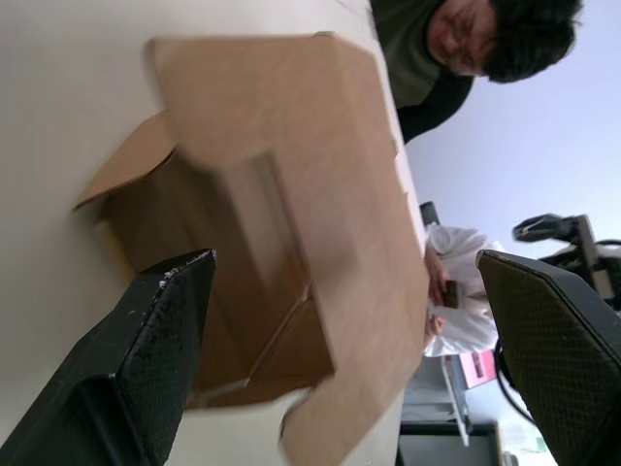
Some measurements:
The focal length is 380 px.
Depth estimate for the spot at (587, 426), please. Tell me briefly.
Roughly 6.1 centimetres.
At what distance from the camera does the spot at (483, 262) appear? Tell me briefly.
Depth: 10.0 centimetres.
how far away is the spot at (141, 398) from the camera in this shot
Tell me briefly.
Its depth is about 6.0 centimetres.
Let me know the depth of the spot at (568, 225). Tell me briefly.
Roughly 26.4 centimetres from the viewpoint.
